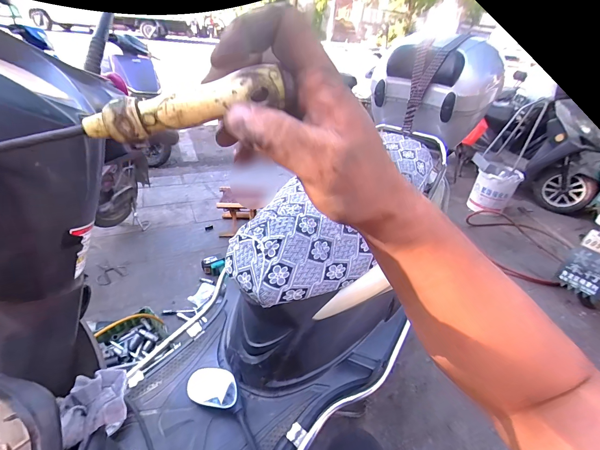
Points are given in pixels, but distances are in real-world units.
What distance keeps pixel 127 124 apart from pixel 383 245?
0.596 feet

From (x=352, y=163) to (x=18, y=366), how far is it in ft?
1.132

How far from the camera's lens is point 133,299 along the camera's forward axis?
1393mm

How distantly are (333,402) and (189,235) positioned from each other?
1387 mm

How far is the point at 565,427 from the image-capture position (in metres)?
0.219

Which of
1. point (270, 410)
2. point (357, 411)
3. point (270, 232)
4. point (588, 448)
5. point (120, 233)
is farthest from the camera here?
point (120, 233)

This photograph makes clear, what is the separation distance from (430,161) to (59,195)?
875mm

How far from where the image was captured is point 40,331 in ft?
0.931

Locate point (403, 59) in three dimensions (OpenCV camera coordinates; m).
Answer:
(0.319, -0.508, 0.912)

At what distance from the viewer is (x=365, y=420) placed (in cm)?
102.4

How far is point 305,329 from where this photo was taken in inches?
26.58

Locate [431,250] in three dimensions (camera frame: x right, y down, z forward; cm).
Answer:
(9.1, 1.8, 20.6)

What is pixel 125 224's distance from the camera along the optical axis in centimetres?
182.4

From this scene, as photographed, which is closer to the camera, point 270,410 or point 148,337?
point 270,410

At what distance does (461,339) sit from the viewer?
0.242 metres

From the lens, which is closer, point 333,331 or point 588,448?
point 588,448

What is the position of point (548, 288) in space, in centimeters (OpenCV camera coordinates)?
(146.9, 37.6, 175.4)

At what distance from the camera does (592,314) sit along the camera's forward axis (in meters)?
1.778

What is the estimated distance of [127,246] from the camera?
1676mm

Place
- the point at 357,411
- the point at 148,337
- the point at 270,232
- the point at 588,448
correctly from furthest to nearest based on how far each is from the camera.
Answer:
the point at 148,337
the point at 357,411
the point at 270,232
the point at 588,448

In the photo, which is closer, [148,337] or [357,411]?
[357,411]

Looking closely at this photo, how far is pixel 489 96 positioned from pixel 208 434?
3.906ft

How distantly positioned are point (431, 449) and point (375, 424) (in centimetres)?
18.8
